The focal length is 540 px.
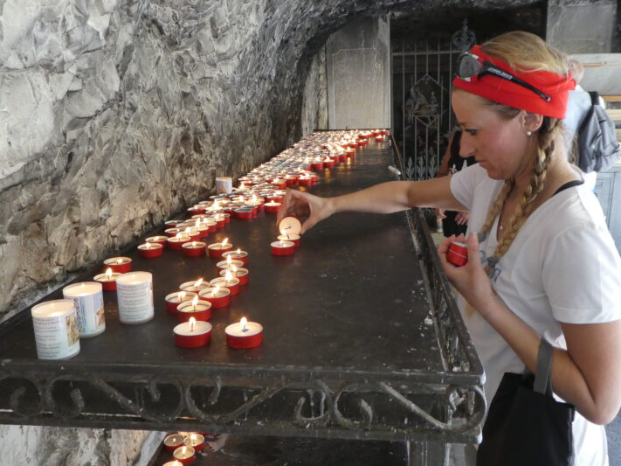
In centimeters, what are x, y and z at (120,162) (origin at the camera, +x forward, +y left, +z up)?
(217, 77, 29)

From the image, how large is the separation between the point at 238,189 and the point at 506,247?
2.25m

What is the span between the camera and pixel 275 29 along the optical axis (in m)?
5.20

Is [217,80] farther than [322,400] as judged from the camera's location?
Yes

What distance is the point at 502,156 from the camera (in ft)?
4.59

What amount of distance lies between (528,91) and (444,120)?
9.24 meters

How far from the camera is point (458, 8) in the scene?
8572 mm

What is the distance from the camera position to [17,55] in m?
1.22

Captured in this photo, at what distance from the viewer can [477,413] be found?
107cm

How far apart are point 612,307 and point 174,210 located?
7.12ft

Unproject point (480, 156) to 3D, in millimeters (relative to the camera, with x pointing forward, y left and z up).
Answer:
(1433, -453, 205)

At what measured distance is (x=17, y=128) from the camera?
1.29 meters

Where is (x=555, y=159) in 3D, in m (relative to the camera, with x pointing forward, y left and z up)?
(1.34, -0.61, 0.18)

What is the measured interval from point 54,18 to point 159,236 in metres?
1.05

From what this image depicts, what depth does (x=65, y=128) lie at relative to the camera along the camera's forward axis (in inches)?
62.5

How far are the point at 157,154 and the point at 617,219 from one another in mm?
5790

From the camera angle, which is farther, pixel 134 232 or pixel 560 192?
pixel 134 232

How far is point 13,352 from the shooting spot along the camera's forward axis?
1291 mm

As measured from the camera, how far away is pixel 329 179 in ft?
11.8

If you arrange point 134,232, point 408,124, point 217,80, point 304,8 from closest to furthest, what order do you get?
point 134,232
point 217,80
point 304,8
point 408,124

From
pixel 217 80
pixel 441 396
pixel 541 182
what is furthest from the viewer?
pixel 217 80

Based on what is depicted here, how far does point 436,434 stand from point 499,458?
314 millimetres

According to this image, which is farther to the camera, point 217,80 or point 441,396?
point 217,80
